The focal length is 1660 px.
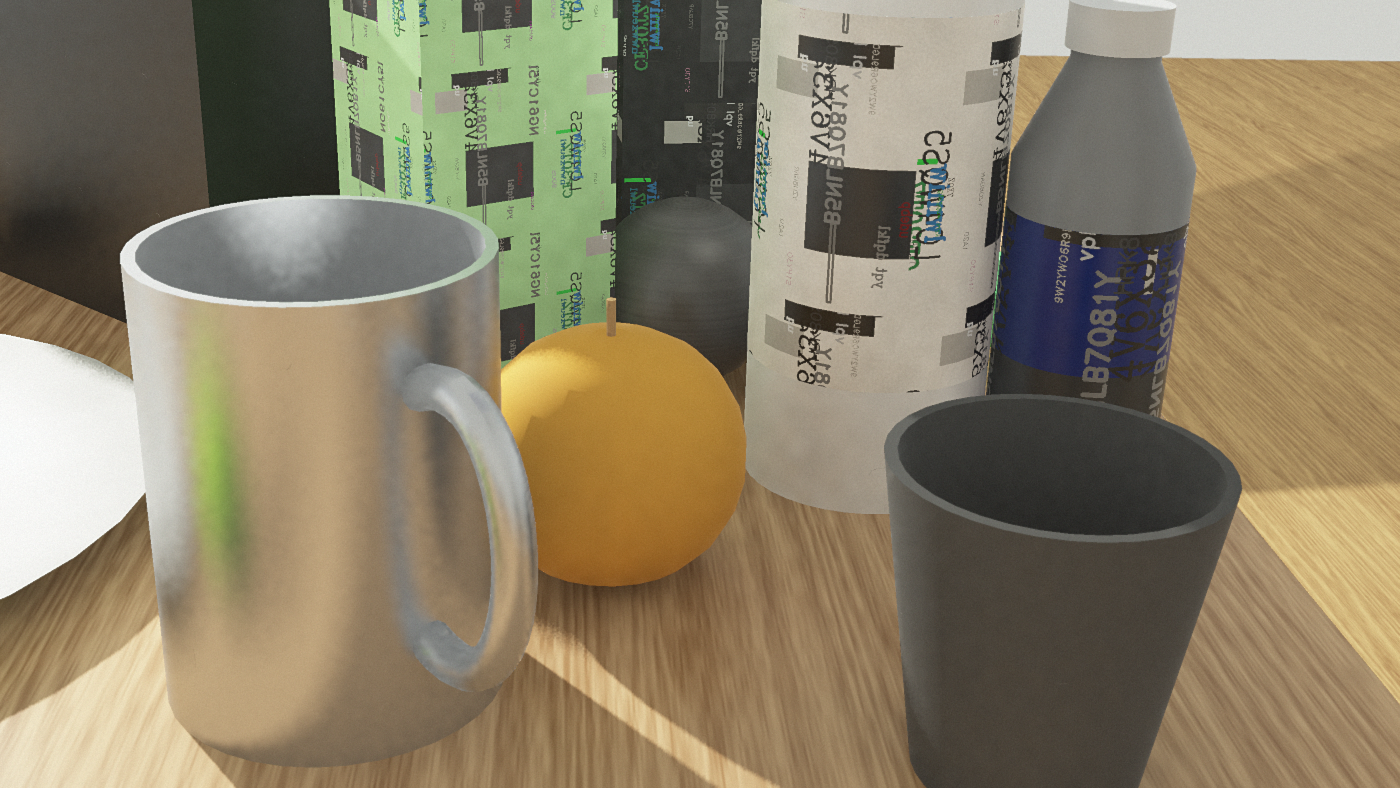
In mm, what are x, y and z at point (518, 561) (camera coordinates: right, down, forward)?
(-37, 34, 341)

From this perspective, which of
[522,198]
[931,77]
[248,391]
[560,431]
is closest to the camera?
[248,391]

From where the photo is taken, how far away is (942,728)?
365mm

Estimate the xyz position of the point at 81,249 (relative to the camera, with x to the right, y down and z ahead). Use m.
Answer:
(-0.240, -0.056, 0.647)

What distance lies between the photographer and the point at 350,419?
0.35m

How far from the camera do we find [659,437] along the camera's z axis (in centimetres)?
42.6

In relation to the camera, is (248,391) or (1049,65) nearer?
(248,391)

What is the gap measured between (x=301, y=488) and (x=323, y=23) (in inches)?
11.68

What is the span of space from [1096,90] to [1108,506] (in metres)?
0.14

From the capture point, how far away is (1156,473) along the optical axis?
15.07 inches

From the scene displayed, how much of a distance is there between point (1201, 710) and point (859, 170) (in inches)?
6.75

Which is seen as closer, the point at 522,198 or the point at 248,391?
the point at 248,391

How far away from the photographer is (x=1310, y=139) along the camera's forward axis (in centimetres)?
423.4

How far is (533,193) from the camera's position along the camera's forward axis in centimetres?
53.2

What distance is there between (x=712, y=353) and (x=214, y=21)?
0.20m

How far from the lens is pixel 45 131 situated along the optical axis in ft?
2.10

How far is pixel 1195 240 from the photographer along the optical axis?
3382 mm
